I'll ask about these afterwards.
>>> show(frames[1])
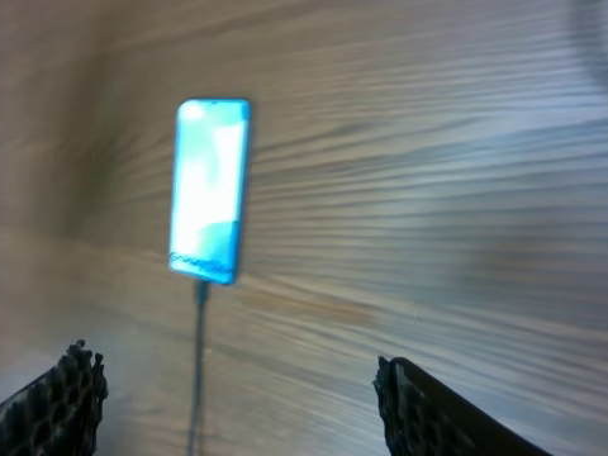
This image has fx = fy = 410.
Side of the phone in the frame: left.
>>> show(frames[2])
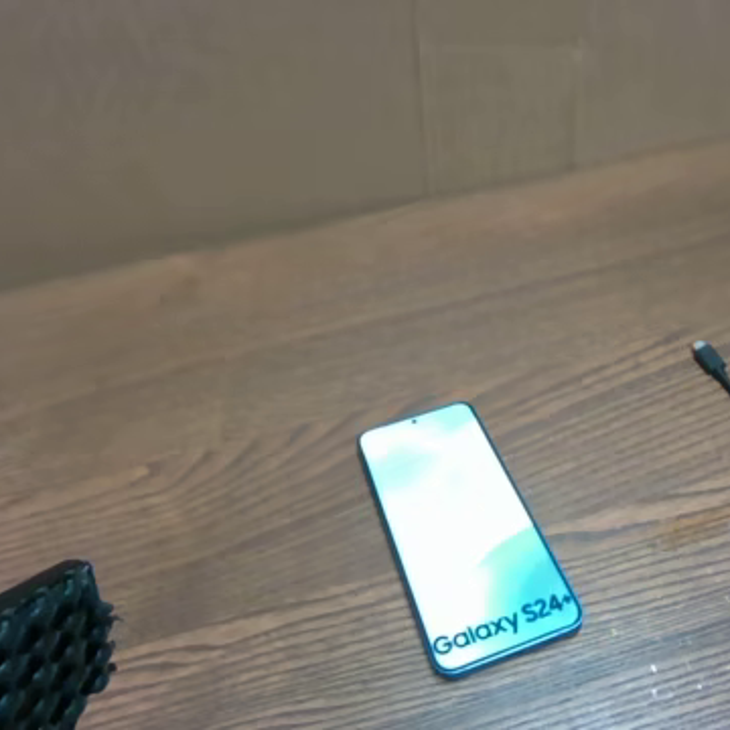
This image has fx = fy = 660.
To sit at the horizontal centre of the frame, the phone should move left.
